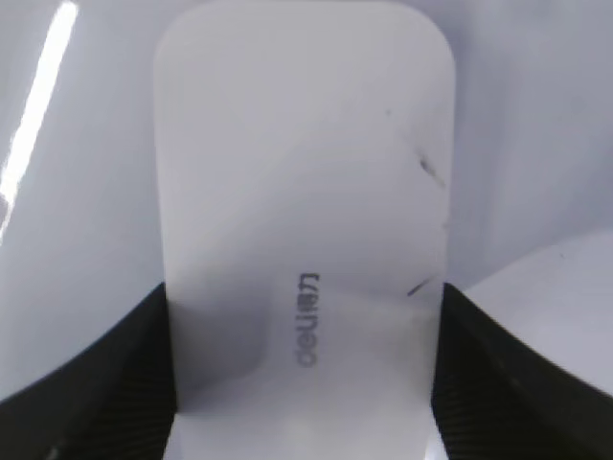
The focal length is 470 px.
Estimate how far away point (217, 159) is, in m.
0.093
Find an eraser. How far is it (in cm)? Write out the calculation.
Position in the image: (302, 220)
Endpoints: (161, 229), (445, 229)
Span in pixels = 445 - 161 = 284 px
Physical span ≈ 5.9 cm
Distance = focal length * physical span / span in pixels = 470 * 5.9 / 284 = 9.8 cm
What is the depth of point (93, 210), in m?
0.137
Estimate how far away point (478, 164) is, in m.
0.126
